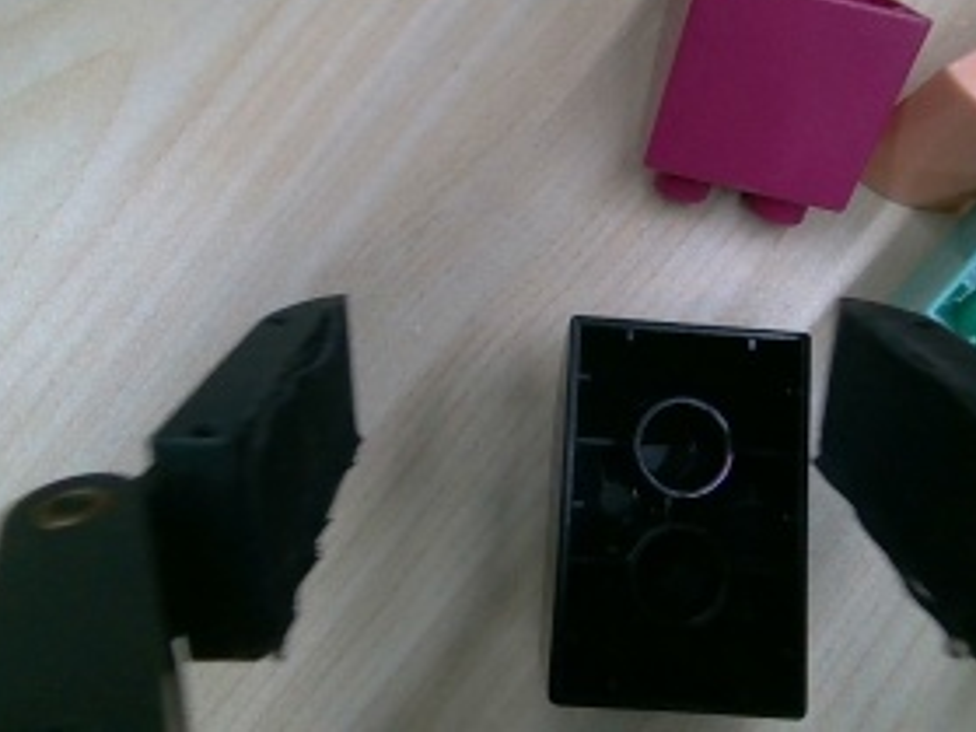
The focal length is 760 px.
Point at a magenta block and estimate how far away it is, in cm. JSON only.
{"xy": [788, 40], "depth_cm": 10.2}
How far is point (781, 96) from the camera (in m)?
0.106
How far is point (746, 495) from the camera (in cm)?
9.2
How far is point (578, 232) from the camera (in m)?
0.127
